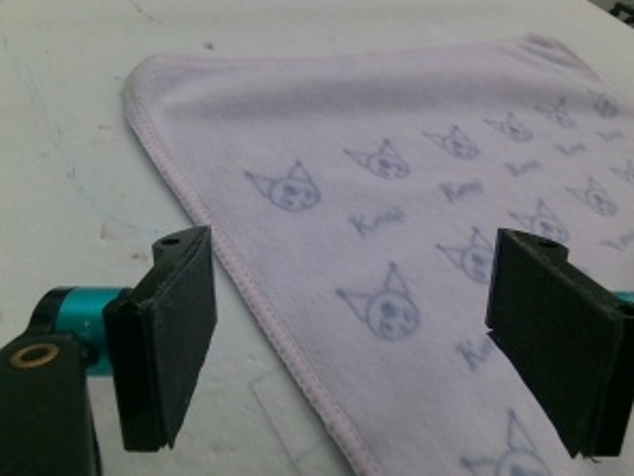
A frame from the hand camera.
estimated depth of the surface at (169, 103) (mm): 202
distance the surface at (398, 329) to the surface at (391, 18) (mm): 268
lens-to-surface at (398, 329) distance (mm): 158
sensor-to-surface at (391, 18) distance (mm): 342
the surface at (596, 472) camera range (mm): 145
